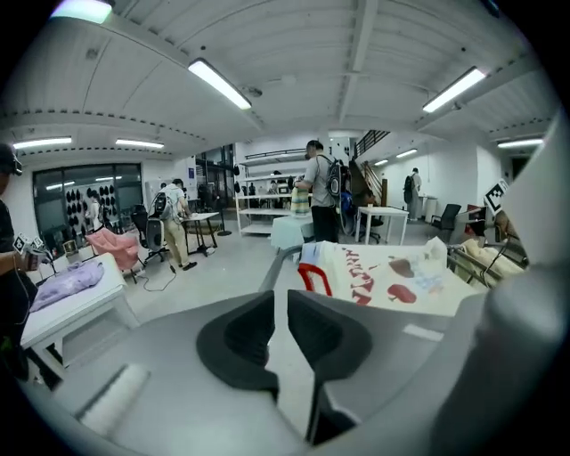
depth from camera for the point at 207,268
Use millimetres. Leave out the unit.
1984
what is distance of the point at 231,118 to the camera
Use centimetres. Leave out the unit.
251.1
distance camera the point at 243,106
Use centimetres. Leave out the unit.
168.7
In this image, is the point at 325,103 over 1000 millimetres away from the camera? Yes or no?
Yes
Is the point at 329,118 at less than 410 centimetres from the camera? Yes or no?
Yes
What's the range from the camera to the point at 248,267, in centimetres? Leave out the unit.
201.3
